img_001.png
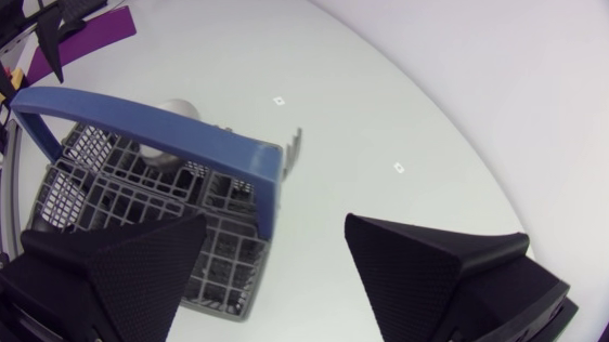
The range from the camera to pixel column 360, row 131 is 0.422 metres.
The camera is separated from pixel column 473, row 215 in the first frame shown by 0.399 metres.
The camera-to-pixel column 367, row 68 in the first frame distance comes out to 0.536 metres.
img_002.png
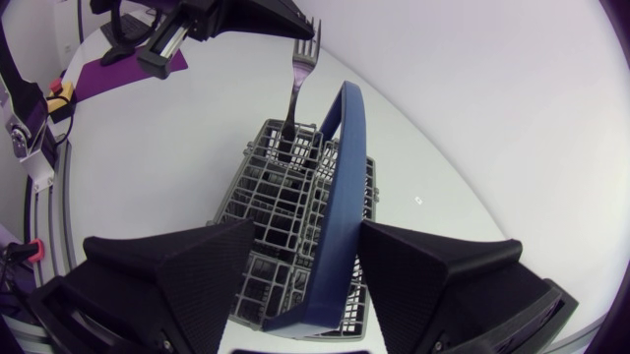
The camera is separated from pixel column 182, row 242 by 0.059 metres.
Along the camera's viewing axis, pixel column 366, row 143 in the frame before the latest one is 0.412 metres out.
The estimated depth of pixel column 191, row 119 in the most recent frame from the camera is 0.392 metres.
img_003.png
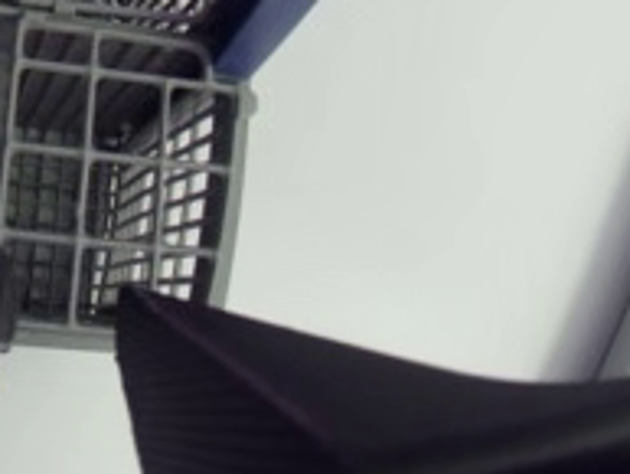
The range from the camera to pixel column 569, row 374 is 0.387 metres.
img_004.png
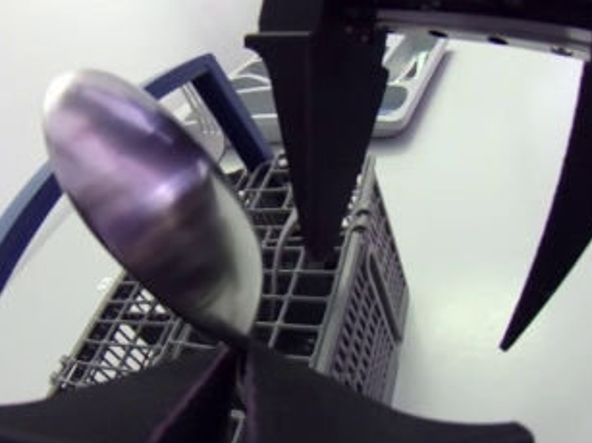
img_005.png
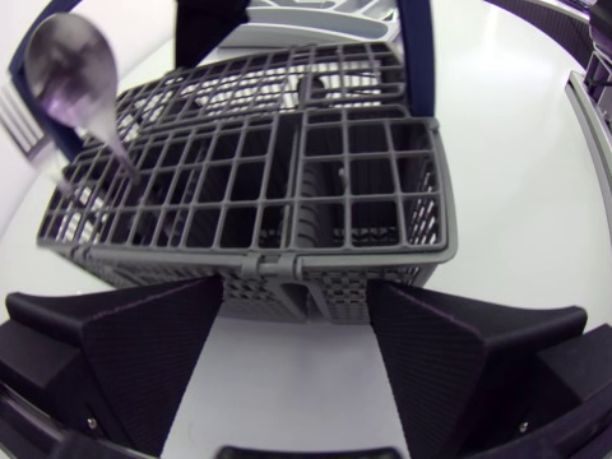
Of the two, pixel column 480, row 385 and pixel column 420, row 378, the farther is pixel column 420, row 378.
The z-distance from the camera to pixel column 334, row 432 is 0.155 metres.
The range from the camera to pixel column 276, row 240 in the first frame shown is 0.295 metres.
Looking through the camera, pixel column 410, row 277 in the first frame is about 0.061 metres away.
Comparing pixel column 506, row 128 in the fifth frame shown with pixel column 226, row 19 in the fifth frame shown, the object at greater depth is pixel column 506, row 128 in the fifth frame shown.
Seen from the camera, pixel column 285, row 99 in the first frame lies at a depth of 0.417 metres.
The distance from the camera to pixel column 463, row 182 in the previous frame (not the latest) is 0.385 metres.
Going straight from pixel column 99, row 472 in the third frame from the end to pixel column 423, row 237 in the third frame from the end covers 0.174 metres.
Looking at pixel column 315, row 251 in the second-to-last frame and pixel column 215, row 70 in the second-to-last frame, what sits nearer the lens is pixel column 315, row 251 in the second-to-last frame.
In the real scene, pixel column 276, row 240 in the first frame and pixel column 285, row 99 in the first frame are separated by 0.245 metres, point to point.
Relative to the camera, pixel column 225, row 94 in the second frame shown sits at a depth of 0.467 metres.
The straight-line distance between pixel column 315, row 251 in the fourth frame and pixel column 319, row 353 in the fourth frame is 0.044 metres.
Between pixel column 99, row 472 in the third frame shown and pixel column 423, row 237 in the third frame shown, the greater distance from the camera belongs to pixel column 423, row 237 in the third frame shown.
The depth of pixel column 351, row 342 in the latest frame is 0.184 metres.
